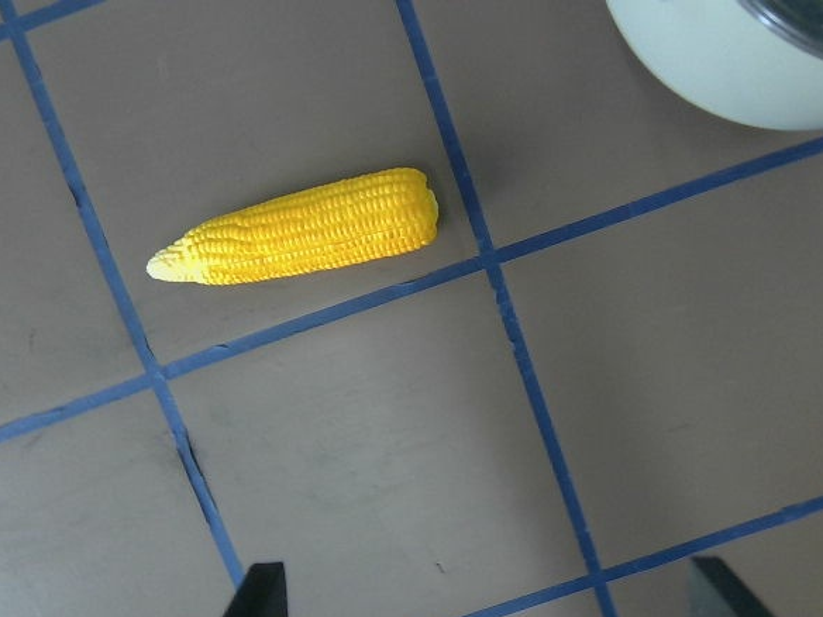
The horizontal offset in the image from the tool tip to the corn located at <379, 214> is 0.042 meters to the left.
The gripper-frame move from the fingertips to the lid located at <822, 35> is 0.166 meters to the right, 0.181 meters up and 0.152 meters forward.
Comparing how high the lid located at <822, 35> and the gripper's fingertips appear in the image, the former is higher.
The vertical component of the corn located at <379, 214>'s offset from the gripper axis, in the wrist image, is 0.107 meters up.
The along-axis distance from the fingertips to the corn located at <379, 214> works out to 0.234 meters.
